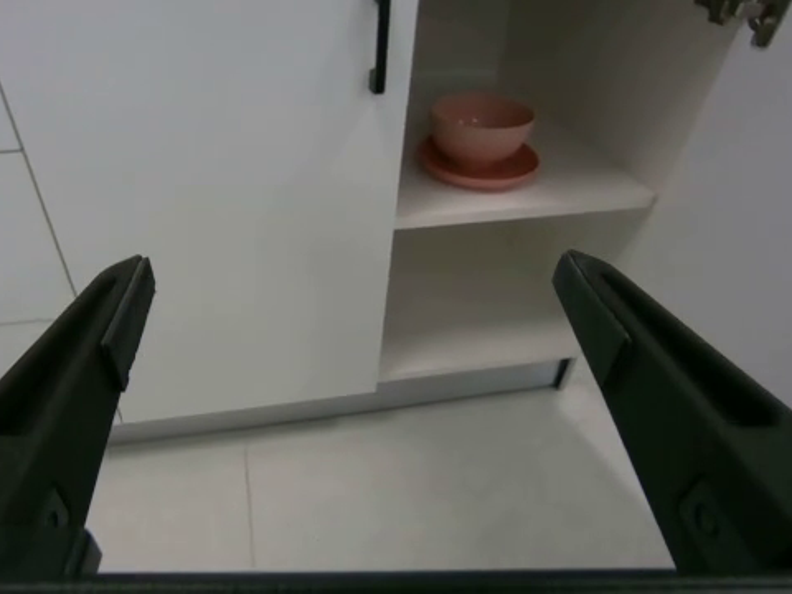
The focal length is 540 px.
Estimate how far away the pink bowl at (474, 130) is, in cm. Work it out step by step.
Real size ≈ 12.6 cm
Edges: (433, 130), (530, 130)
Size in pixels = 530 − 433 = 97 px
Distance = focal length × real size / size in pixels = 540 × 12.6 / 97 = 70.1 cm
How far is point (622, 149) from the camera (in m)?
0.757
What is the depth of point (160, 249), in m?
0.611
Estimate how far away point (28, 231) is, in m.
0.575
